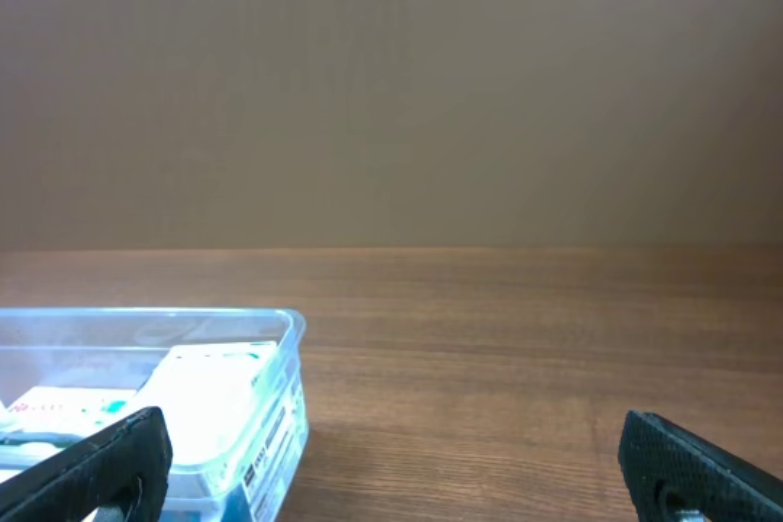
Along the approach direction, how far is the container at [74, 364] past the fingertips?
About 0.228 metres.
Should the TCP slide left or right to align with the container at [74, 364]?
That's left.
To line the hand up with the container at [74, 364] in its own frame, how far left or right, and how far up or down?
You'd move 0.266 metres left and 0.159 metres down.
